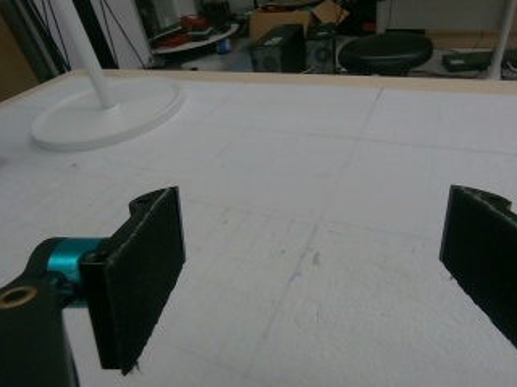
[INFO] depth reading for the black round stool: 45.0 inches
